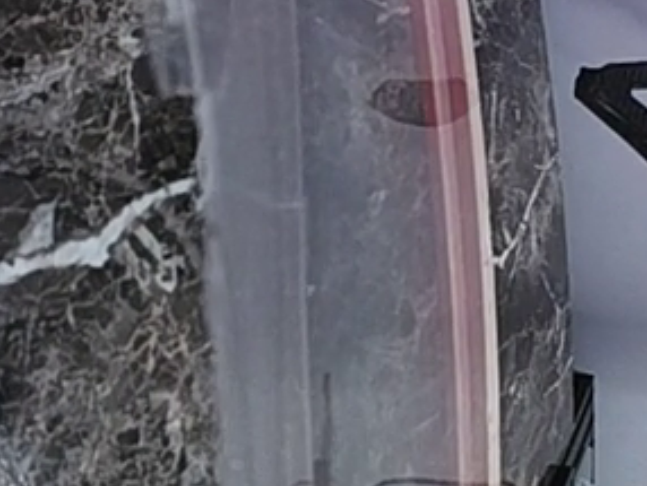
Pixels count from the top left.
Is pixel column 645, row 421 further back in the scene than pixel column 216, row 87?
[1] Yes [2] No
1

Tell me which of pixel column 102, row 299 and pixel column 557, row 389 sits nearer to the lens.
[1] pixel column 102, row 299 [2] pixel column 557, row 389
1

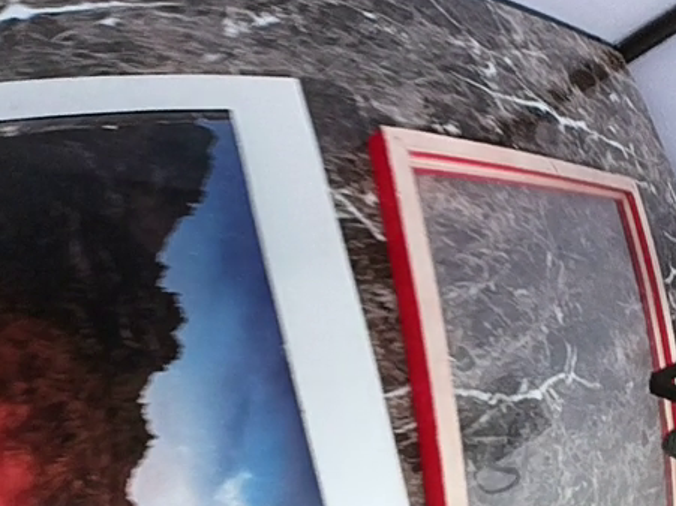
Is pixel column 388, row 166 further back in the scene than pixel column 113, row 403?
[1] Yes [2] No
1

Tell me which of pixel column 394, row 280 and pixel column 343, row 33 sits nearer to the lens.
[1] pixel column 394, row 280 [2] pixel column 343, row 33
1

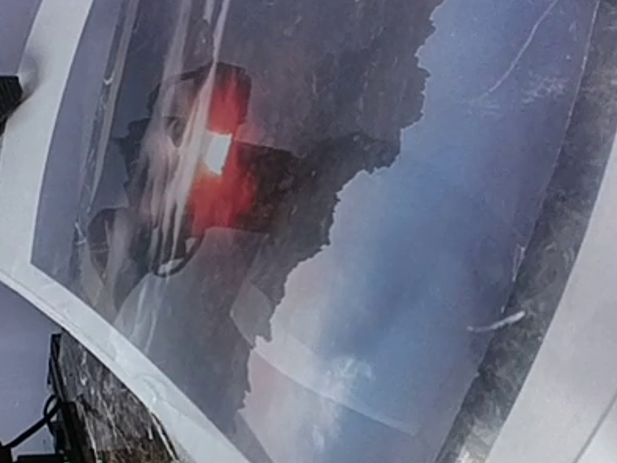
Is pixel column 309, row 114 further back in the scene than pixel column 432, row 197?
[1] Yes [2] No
1

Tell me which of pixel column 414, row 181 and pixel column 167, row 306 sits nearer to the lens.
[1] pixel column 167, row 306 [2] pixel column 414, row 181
2

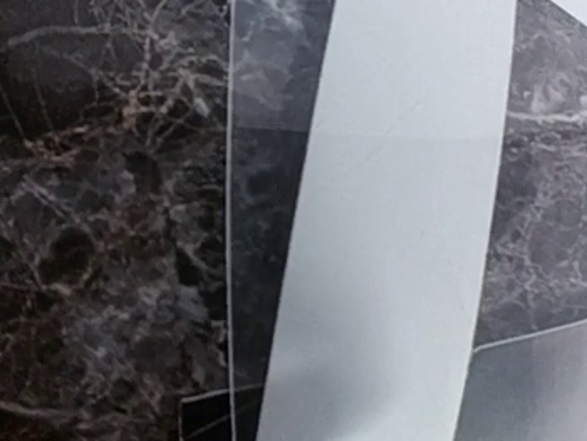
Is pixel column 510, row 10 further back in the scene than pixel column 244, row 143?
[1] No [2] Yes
2

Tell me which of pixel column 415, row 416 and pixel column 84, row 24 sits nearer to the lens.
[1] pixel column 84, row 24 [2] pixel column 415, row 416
1

